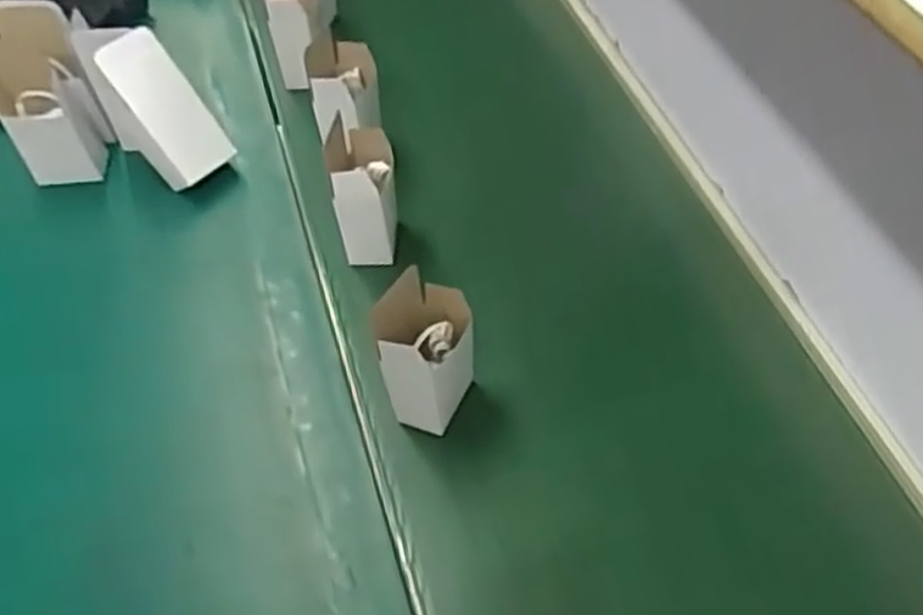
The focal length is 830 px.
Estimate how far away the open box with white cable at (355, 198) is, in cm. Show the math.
Edge pixels: (341, 115), (349, 264)
Physical span ≈ 14.2 cm
Span in the image = √((349 − 341)² + (264 − 115)²) = 149 px
Depth = focal length × physical span / span in the image = 830 × 14.2 / 149 = 79.1 cm
